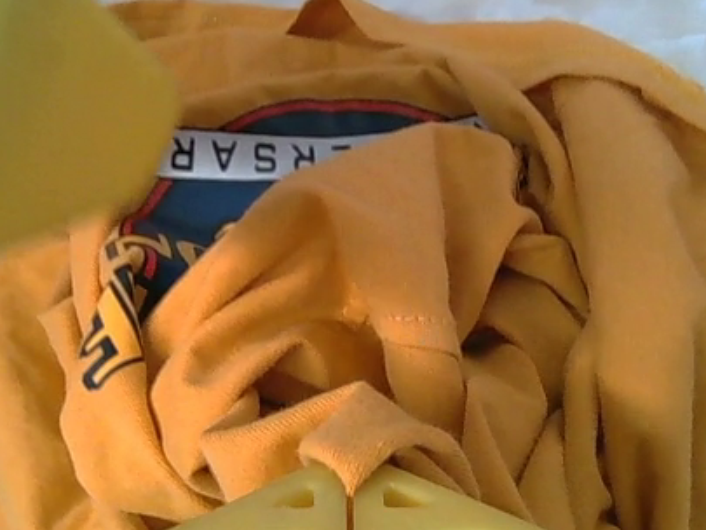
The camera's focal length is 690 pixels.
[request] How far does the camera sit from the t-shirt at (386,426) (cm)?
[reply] 9.6 cm
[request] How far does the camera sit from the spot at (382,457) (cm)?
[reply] 8.9 cm
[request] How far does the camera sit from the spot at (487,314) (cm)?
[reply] 16.9 cm
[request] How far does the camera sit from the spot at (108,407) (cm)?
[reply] 15.3 cm
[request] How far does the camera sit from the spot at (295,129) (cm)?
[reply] 25.5 cm
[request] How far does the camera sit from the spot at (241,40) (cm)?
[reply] 29.1 cm
